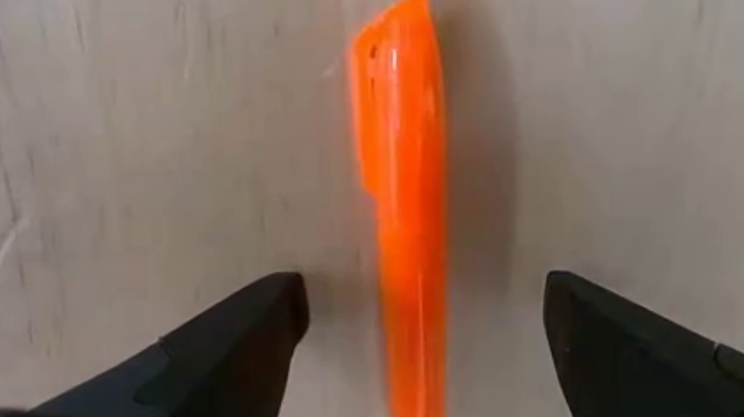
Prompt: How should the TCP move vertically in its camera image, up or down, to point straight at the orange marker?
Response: up

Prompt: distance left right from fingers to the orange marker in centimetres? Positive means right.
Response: -0.6

